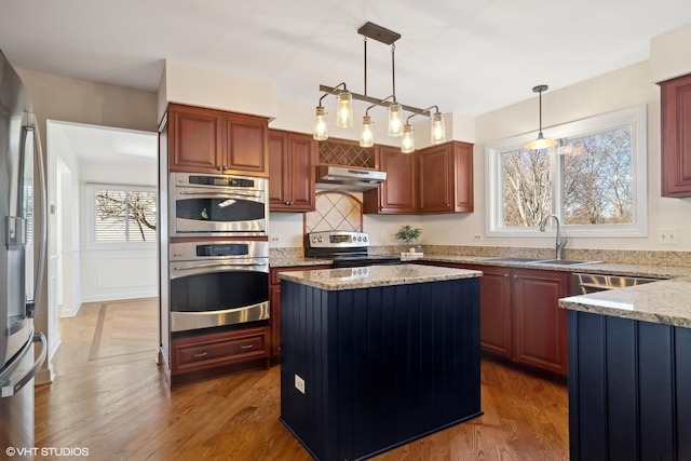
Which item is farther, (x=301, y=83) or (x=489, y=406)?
(x=301, y=83)

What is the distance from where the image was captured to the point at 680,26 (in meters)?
2.42

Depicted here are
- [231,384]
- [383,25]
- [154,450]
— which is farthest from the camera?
[231,384]

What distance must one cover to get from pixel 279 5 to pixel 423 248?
337 centimetres

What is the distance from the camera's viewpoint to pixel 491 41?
2.62m

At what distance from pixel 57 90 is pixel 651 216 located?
4.81 metres

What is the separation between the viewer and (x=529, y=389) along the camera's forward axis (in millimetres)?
2801

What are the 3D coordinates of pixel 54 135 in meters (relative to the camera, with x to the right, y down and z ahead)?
(-3.18, -1.04, 4.15)

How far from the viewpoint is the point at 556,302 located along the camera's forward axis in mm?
2865

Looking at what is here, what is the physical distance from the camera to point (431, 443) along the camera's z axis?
2.07 meters

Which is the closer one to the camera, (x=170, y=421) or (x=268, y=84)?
(x=170, y=421)

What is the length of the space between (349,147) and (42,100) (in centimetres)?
274

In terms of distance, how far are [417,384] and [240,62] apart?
103 inches

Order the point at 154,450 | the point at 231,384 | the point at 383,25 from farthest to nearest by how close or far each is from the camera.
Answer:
the point at 231,384 > the point at 383,25 > the point at 154,450

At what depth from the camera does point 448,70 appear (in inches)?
122

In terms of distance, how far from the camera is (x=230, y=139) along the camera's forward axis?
3.14 meters

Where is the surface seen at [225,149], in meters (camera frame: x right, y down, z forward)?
(-0.99, -0.67, 3.12)

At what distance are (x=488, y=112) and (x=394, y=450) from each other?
3.48 metres

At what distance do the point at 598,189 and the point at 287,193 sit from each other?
2802mm

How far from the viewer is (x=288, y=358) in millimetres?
2229

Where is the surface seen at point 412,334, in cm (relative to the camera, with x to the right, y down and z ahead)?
(37, 57, 210)

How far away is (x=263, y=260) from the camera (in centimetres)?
326

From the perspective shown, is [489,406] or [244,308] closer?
[489,406]
